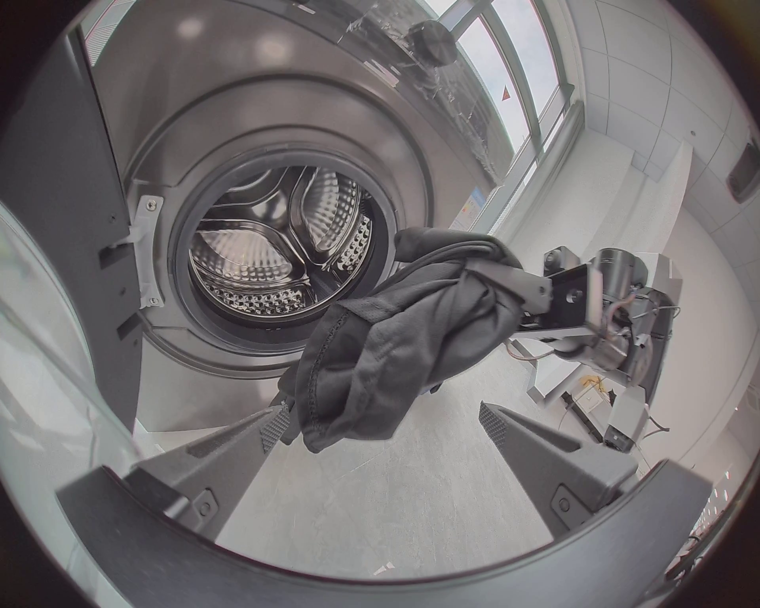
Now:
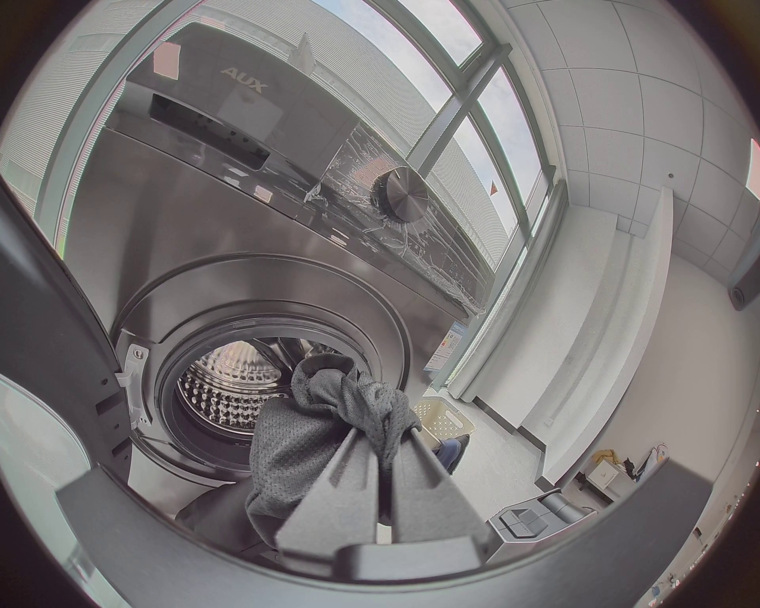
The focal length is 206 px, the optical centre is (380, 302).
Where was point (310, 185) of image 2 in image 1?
[353, 17]
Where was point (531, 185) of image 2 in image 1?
[547, 100]
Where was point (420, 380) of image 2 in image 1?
hidden
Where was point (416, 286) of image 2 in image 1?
[444, 134]
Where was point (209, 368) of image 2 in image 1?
[219, 266]
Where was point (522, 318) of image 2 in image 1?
[526, 233]
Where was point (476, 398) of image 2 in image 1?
hidden
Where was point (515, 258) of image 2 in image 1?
[524, 171]
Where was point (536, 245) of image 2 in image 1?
[546, 161]
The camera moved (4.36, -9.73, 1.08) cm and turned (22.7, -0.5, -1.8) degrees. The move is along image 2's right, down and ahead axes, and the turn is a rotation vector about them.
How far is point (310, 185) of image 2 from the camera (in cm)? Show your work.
Match in image 1: (353, 17)
Lens distortion: too large to triangulate
Estimated depth ≈ 15.6 cm
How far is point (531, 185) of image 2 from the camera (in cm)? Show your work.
Match in image 1: (547, 100)
Lens distortion: too large to triangulate
Estimated depth ≈ 172.4 cm
